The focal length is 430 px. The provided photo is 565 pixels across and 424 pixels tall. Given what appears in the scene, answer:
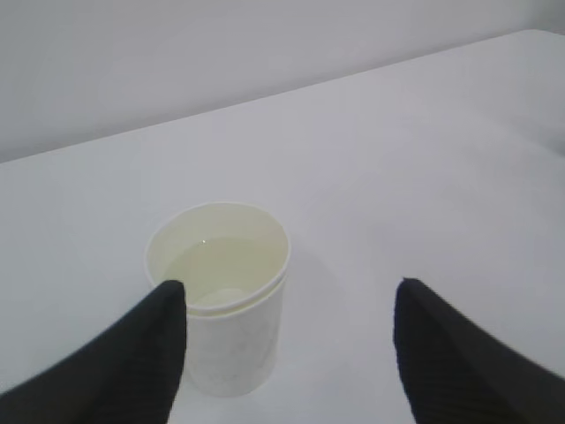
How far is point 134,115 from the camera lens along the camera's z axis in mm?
490

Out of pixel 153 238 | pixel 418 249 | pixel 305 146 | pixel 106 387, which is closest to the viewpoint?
pixel 106 387

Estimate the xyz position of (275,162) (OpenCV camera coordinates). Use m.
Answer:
(-0.007, -0.035, 0.424)

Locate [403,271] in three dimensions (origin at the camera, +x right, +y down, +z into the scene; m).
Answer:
(0.085, 0.052, 0.306)

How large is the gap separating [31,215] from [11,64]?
0.479 ft

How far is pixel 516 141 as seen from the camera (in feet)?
1.478

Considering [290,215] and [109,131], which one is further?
[109,131]

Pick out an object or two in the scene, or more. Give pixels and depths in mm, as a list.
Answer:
- cup [222,309]: 181 mm

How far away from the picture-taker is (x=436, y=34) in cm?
66.9

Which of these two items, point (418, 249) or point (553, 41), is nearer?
point (418, 249)

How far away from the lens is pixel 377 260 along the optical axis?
0.315m

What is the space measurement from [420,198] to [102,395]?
1.115 ft

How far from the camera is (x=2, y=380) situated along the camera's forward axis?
243 millimetres

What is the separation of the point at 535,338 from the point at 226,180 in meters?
0.265

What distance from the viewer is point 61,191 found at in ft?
1.275

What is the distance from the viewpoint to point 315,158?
0.429 metres

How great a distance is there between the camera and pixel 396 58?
655mm

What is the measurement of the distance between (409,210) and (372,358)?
0.146m
